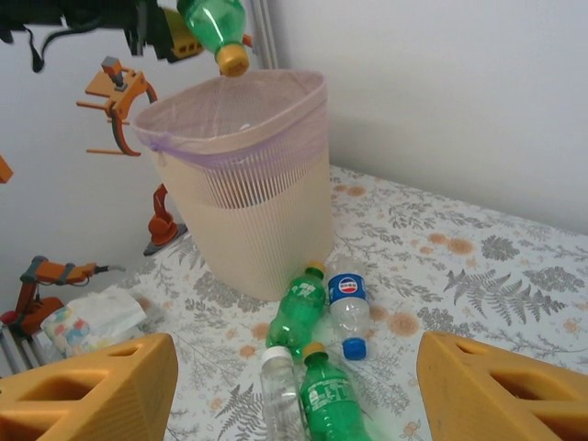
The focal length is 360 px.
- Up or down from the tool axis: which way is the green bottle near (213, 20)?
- Up
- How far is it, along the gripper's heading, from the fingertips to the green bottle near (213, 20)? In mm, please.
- Approx. 323 mm
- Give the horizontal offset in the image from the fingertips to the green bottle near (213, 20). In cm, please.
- Left by 7.8 cm
